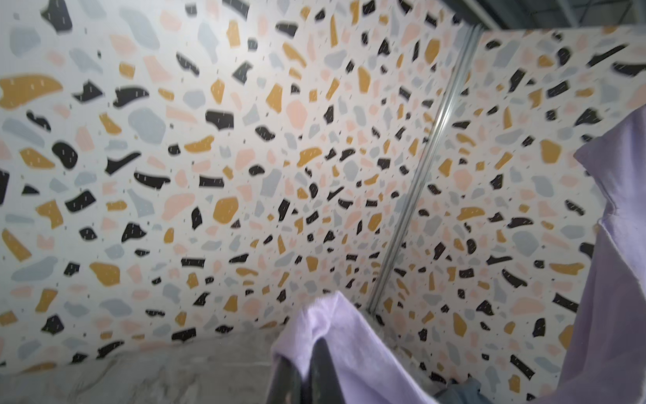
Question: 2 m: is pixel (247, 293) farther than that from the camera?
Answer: No

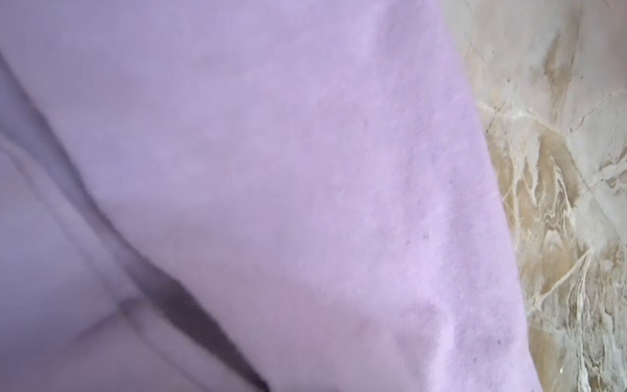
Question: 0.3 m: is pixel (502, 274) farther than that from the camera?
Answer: No

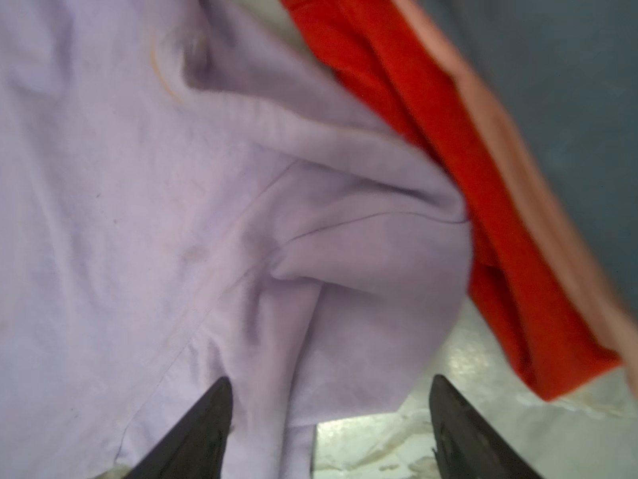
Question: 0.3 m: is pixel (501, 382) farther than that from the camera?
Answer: No

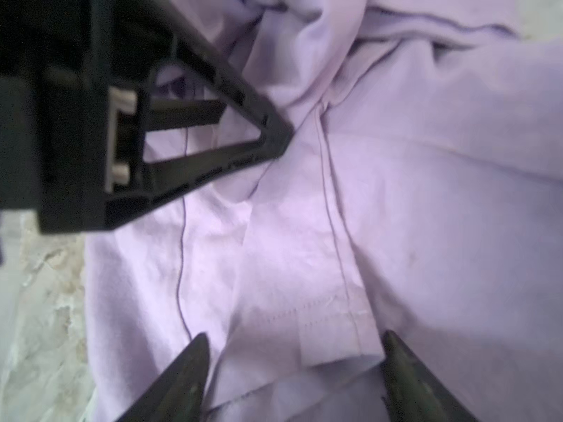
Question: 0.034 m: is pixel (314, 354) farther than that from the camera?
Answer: Yes

